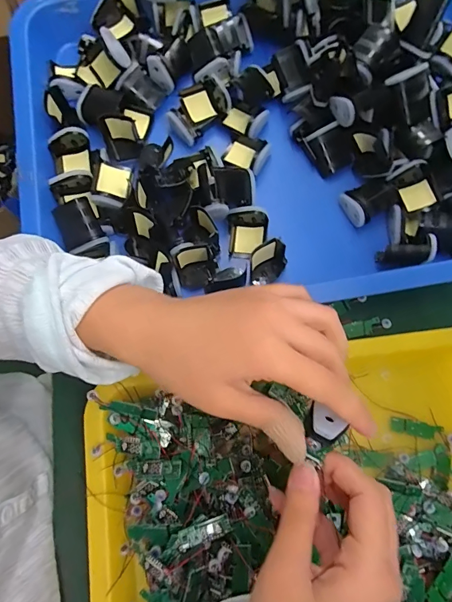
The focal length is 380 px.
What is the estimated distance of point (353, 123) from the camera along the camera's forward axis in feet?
1.096

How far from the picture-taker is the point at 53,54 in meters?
0.392

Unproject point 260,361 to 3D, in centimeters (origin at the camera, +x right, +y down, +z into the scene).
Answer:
(1.8, 3.1, 18.7)

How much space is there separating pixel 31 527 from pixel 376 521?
249 mm

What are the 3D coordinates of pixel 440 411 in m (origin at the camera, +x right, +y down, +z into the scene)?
(0.181, 0.093, 0.310)

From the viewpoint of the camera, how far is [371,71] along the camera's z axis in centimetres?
35.1

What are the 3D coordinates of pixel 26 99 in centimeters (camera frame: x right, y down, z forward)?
(-17.1, -17.4, 34.1)

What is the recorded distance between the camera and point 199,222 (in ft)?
1.117

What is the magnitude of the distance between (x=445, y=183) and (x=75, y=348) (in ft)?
1.092

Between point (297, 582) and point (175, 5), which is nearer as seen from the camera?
point (297, 582)

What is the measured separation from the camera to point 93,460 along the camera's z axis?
274 millimetres

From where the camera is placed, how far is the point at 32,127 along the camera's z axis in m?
0.340

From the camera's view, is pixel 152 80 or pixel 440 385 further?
pixel 152 80

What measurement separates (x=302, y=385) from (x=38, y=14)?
419 mm

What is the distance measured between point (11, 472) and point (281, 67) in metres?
0.412

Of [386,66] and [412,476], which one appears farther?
[386,66]

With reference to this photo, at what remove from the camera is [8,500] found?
261 millimetres

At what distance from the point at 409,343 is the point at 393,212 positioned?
118 millimetres

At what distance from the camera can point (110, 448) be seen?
11.17 inches

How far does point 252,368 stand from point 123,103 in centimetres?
30.3

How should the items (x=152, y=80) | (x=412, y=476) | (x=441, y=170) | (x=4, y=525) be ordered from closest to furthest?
1. (x=4, y=525)
2. (x=412, y=476)
3. (x=441, y=170)
4. (x=152, y=80)

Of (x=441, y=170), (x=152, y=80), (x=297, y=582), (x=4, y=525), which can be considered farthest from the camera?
(x=152, y=80)

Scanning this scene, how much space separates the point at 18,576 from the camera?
253 millimetres
